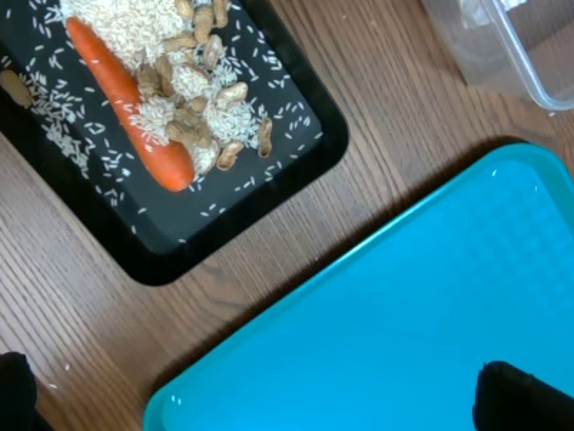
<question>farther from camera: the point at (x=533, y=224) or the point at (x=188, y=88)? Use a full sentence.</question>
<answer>Of the point at (x=533, y=224) and the point at (x=188, y=88), the one with the larger depth is the point at (x=533, y=224).</answer>
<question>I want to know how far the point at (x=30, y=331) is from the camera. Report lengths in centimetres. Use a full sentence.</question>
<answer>The point at (x=30, y=331) lies at roughly 36.6 centimeters from the camera.</answer>
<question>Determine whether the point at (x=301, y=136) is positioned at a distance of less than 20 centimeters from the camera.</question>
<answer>No</answer>
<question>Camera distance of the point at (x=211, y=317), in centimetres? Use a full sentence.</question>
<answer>The range from the camera to the point at (x=211, y=317) is 38.7 centimeters.</answer>
